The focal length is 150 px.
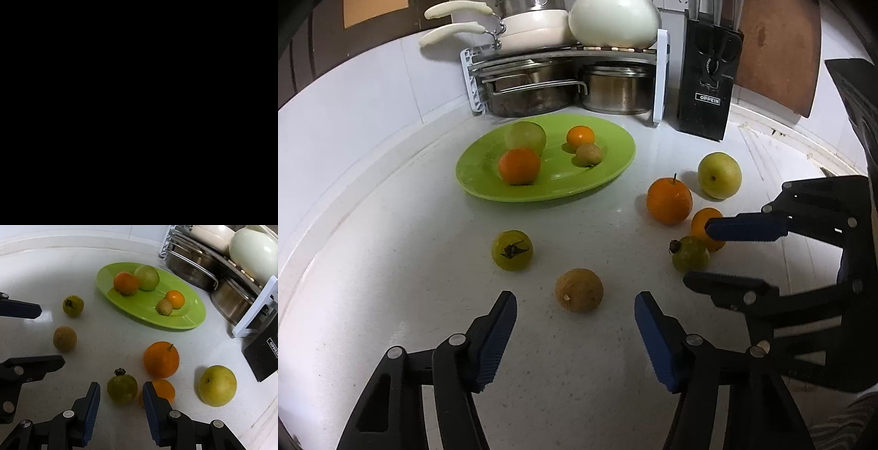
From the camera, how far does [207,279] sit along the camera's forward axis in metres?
0.38

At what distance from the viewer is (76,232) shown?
0.36m

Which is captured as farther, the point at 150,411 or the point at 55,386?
the point at 55,386

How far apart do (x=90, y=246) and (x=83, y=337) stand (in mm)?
390

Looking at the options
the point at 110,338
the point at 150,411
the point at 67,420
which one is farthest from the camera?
the point at 110,338

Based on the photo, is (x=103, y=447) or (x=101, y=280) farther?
(x=101, y=280)

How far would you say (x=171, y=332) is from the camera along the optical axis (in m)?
0.23

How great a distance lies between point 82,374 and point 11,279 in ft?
0.89

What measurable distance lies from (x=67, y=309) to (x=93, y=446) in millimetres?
162

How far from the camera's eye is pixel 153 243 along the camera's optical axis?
0.47 meters

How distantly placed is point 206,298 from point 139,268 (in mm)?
225

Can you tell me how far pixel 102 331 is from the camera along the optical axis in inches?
7.44

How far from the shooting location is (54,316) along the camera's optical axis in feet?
0.59

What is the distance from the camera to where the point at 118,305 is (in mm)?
203

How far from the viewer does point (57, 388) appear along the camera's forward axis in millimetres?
123

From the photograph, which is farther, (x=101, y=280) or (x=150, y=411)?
(x=101, y=280)

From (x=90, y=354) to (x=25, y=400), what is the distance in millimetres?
88

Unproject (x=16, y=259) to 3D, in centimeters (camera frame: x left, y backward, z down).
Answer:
(33.5, -27.4, -23.5)

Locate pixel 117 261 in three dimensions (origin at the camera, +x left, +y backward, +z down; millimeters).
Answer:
(53, -365, -206)

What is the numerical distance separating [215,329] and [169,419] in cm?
26.0

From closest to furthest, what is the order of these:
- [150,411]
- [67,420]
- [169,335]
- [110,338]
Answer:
[67,420] < [150,411] < [110,338] < [169,335]

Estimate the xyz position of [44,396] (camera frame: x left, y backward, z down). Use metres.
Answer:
(0.089, -0.113, 0.056)

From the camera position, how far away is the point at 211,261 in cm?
33.7
